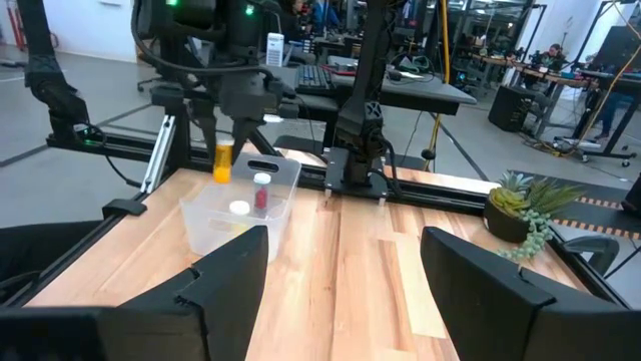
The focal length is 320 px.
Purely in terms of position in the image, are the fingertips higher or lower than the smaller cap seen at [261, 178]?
The fingertips are lower in the image.

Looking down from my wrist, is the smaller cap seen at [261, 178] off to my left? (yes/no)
yes

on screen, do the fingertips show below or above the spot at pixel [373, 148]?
The fingertips appear below the spot at pixel [373, 148] in the shot.

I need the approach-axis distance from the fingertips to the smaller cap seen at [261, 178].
The smaller cap seen at [261, 178]: 386mm.

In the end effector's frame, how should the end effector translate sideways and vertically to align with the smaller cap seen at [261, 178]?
Shift 102mm left and 120mm down.

